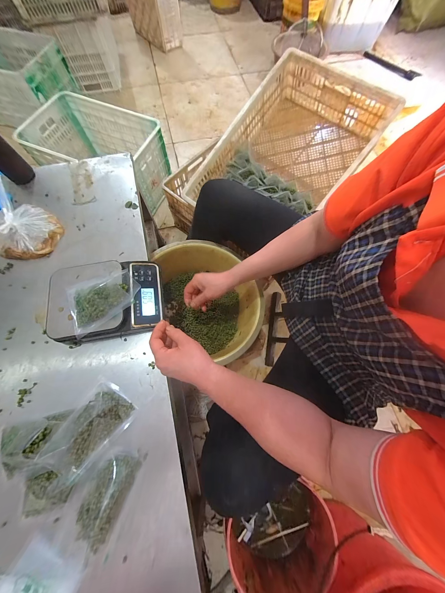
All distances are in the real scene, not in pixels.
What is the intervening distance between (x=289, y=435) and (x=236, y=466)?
23.49 inches

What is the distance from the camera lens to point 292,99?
0.840m

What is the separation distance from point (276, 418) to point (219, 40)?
111.05 inches

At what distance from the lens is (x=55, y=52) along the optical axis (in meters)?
1.132

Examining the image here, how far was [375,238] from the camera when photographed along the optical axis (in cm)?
23.2

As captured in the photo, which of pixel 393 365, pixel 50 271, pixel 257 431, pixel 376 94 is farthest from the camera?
pixel 376 94

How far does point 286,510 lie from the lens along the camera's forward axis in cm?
60.6

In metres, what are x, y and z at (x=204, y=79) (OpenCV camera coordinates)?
(-0.135, -1.654, 1.515)

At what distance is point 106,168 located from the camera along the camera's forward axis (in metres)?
0.562

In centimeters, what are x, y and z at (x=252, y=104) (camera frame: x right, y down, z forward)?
(11.1, -71.6, 74.1)

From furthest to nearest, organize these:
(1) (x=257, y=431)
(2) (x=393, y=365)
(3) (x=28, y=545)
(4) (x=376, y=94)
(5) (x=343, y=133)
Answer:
(5) (x=343, y=133) > (4) (x=376, y=94) > (3) (x=28, y=545) > (1) (x=257, y=431) > (2) (x=393, y=365)

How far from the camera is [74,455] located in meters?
0.324

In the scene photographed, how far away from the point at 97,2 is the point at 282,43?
1.187 metres

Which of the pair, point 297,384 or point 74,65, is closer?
point 297,384

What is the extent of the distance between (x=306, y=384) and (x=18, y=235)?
94.4 cm

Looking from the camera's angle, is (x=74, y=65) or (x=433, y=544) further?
(x=74, y=65)

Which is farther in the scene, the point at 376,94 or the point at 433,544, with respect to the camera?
the point at 376,94

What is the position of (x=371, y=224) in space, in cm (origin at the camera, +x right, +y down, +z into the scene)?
(18.2, -8.8, 24.4)

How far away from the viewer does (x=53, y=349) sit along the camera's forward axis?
415mm

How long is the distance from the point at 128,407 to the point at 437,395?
434 mm

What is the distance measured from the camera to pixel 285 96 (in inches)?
33.23

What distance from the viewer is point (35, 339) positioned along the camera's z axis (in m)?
0.422

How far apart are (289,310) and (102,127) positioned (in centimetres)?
133.6
